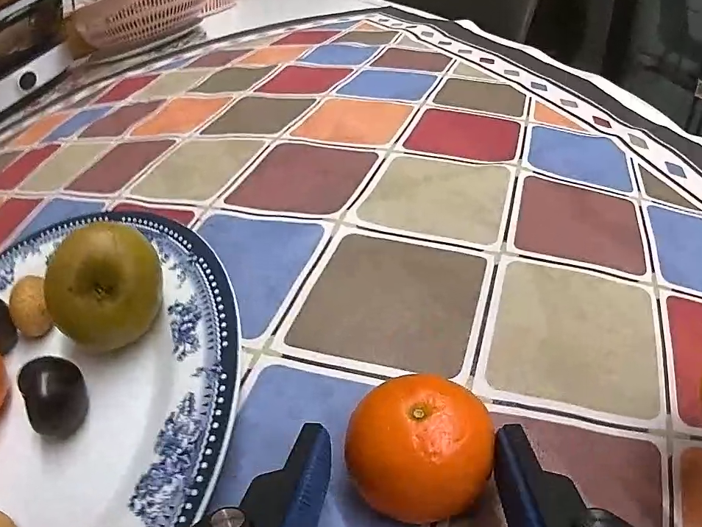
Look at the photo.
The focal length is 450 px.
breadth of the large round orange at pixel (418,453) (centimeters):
3.7
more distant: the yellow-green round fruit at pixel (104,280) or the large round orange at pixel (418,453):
yellow-green round fruit
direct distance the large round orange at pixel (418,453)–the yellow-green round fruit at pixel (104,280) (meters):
0.119
